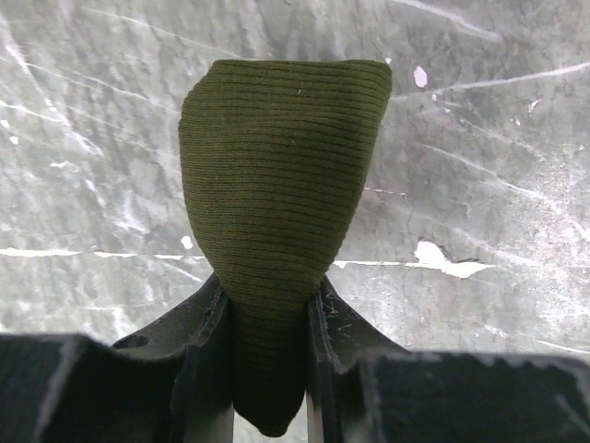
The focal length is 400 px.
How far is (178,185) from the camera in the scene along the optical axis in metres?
0.211

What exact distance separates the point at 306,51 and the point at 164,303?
0.157 metres

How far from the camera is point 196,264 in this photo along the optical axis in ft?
0.721

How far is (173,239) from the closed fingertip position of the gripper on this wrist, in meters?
0.093

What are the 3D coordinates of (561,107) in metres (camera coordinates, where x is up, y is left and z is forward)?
(0.046, -0.107, 0.159)

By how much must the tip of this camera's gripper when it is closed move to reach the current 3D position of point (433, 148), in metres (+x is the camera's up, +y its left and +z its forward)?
(0.051, -0.067, 0.026)

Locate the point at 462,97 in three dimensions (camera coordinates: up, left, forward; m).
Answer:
(0.052, -0.071, 0.167)

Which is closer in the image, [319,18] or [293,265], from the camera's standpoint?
[293,265]

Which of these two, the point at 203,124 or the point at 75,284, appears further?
the point at 75,284

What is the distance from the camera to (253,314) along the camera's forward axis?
10.2 cm

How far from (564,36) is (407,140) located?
0.227 feet

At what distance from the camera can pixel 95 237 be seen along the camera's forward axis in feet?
0.766

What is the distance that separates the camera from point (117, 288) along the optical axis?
238mm

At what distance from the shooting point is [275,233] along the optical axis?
10.2cm

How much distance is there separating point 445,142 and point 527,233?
5.4cm

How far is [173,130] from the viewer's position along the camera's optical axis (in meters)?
0.204

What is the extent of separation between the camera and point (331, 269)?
0.201 metres

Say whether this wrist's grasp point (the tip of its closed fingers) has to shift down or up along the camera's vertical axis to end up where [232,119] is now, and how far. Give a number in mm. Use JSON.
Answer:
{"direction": "up", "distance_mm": 45}

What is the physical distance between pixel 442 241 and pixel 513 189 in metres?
0.037

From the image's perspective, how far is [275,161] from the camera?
3.97 inches

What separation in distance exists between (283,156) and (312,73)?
23mm

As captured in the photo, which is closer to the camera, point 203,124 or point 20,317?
point 203,124

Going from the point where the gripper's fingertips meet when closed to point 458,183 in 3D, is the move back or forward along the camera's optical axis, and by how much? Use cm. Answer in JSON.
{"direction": "forward", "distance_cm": 2.7}

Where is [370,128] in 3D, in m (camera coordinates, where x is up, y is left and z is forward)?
(0.025, -0.020, 0.106)

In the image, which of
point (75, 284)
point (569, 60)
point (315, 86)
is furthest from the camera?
point (75, 284)

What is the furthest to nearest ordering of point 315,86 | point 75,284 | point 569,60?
point 75,284, point 569,60, point 315,86

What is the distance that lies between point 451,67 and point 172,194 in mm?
148
